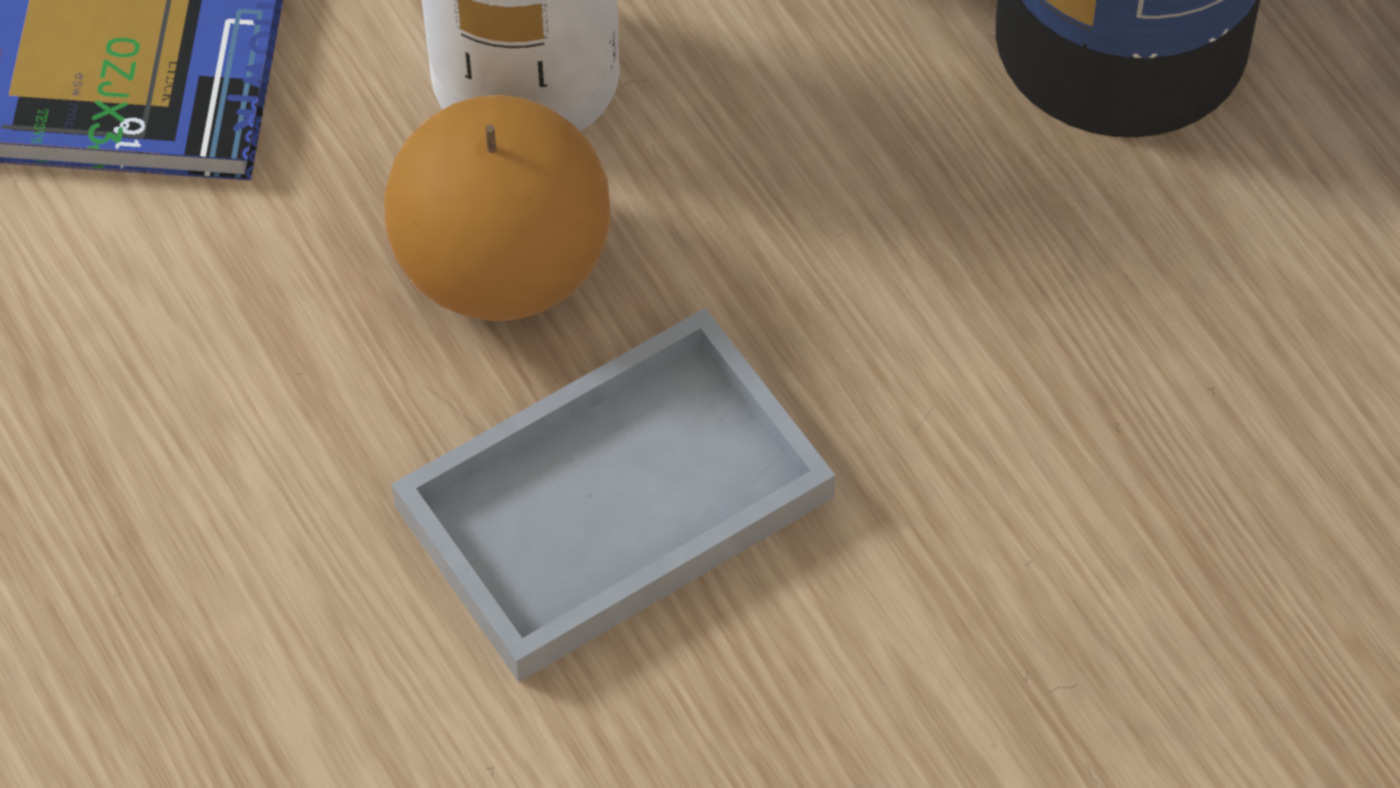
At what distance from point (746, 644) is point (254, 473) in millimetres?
146

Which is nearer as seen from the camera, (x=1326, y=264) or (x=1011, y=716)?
(x=1011, y=716)

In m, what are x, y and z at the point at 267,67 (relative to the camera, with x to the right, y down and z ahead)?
(-0.128, -0.097, 1.104)

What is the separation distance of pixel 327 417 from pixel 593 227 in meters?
0.093

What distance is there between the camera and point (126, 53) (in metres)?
1.095

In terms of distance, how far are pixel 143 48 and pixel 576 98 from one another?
5.12 inches

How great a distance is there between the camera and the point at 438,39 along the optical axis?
3.491 feet

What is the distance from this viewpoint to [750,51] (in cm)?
110.8

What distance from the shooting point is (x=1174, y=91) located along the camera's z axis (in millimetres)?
1074

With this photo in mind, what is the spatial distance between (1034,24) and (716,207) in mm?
105

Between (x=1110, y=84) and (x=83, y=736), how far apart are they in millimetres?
343

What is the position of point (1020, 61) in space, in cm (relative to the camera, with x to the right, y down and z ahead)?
(9.4, -9.7, 108.9)

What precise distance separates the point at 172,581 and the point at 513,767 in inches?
4.32

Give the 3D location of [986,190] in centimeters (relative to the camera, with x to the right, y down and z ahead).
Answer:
(8.3, -5.9, 108.2)

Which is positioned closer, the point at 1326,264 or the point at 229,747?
the point at 229,747

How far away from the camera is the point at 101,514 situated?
1.029 metres

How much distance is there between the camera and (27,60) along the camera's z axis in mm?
1094

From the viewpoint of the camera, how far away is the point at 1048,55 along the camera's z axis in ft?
3.521

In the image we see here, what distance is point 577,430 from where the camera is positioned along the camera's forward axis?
1.038 m

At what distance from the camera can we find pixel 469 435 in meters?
1.041
